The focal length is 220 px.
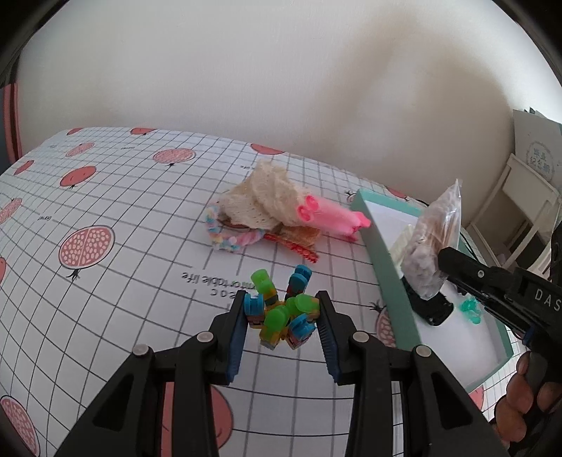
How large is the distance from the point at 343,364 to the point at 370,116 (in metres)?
0.475

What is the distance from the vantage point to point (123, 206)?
0.198 meters

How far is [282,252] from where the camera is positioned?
21.1 cm

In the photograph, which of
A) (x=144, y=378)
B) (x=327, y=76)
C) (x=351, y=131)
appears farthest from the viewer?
(x=351, y=131)

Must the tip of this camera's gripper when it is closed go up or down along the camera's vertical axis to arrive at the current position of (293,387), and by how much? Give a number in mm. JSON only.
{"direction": "down", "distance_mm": 65}

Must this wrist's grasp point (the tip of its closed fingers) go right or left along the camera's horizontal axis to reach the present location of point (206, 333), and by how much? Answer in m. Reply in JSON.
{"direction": "left", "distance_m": 0.030}

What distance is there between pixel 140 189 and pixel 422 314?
0.360 metres

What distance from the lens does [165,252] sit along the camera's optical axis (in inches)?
6.88

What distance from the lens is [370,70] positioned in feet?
1.015

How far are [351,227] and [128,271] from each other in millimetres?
220

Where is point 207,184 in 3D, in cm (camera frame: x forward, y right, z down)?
(26.3, -9.5, -7.5)

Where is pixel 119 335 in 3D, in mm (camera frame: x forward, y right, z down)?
(112, -115, 67)

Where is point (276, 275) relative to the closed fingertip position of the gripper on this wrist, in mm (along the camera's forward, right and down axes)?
(60, -3, -5)

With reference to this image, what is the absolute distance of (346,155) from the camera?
0.449 meters

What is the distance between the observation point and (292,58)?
318 millimetres

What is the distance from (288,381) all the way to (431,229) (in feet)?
0.548

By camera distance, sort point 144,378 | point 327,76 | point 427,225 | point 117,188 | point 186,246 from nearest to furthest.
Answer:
point 144,378
point 427,225
point 186,246
point 117,188
point 327,76

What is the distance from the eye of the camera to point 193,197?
9.41 inches

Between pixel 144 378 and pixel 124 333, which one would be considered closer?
pixel 144 378

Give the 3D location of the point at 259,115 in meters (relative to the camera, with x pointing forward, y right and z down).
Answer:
(0.408, -0.046, -0.274)

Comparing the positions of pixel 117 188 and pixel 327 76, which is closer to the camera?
pixel 117 188

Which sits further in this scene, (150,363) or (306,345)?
(306,345)

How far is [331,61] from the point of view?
31.2 centimetres

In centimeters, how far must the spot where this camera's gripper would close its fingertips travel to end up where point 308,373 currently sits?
6.3

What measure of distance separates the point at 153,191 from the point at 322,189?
24.7 centimetres

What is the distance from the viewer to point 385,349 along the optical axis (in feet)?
0.221
